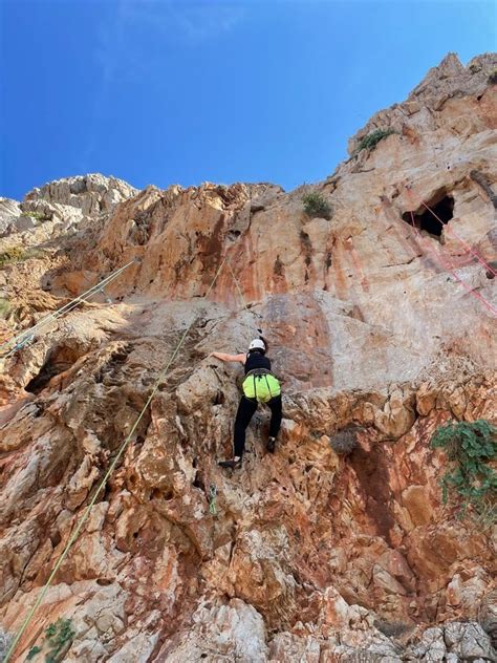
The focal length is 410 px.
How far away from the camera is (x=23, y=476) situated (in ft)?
21.7

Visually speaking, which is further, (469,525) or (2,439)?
(2,439)

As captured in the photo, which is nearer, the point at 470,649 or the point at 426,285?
the point at 470,649

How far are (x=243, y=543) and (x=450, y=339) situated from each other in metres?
5.43

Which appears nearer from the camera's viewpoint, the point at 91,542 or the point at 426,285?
the point at 91,542

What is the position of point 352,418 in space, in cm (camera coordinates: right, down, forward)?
(189, 157, 746)

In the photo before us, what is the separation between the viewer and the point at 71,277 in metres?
15.3

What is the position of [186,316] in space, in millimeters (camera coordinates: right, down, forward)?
(-1700, -414, 11203)

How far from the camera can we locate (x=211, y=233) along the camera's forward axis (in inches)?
552

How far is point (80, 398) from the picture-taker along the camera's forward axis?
739cm

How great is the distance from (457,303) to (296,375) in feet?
12.2

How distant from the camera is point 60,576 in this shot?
5.50 metres

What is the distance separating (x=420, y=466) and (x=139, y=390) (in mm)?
4967

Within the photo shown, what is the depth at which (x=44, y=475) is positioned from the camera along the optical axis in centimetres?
671

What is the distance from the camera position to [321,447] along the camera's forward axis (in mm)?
7086

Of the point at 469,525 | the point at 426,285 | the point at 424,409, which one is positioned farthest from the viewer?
the point at 426,285

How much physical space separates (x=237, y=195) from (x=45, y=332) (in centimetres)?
916

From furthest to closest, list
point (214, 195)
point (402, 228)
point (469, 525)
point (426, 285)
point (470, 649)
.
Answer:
point (214, 195) → point (402, 228) → point (426, 285) → point (469, 525) → point (470, 649)

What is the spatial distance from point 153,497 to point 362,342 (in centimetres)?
537

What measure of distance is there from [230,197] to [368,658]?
1427 cm

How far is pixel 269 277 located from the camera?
1224 centimetres

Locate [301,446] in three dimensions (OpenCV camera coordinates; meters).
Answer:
(0.92, 2.00, 7.15)

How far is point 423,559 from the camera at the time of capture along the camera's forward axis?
580cm
